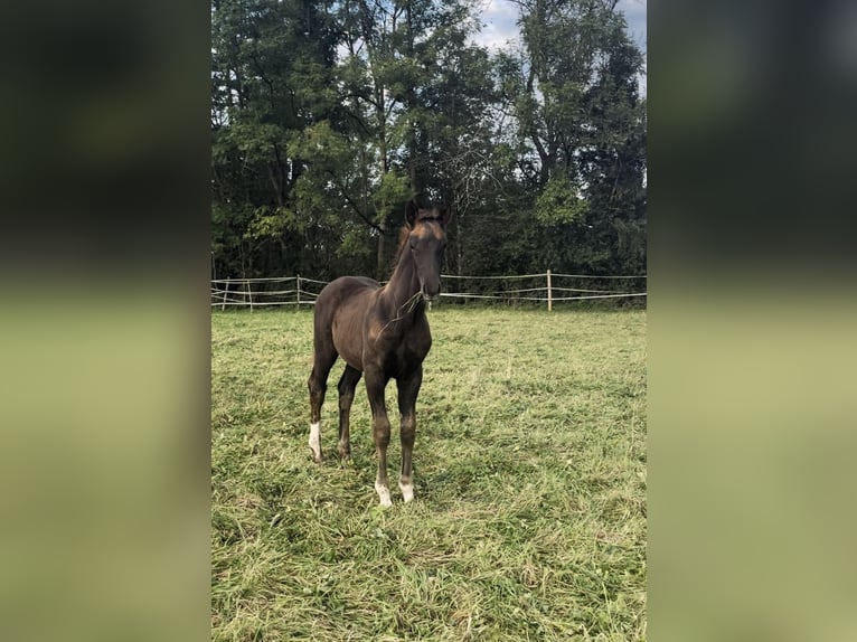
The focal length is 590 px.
End to end, the dark brown horse spans about 1.45 metres.
